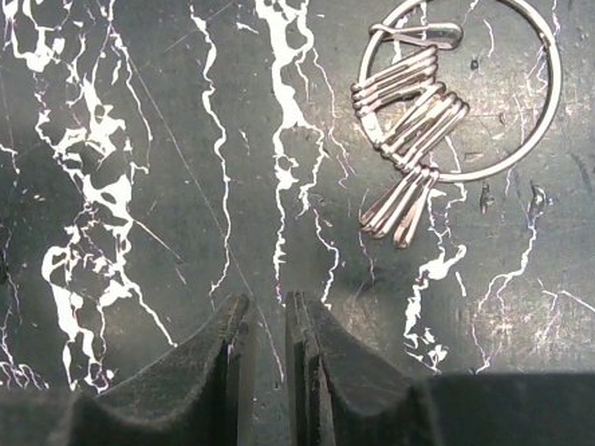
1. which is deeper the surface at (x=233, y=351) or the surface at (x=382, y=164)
the surface at (x=382, y=164)
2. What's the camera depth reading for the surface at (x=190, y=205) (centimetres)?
26.0 cm
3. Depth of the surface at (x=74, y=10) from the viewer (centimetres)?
26.3 cm
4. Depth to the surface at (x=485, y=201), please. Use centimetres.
23.2 cm
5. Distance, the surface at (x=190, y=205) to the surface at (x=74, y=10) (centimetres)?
11.6 cm
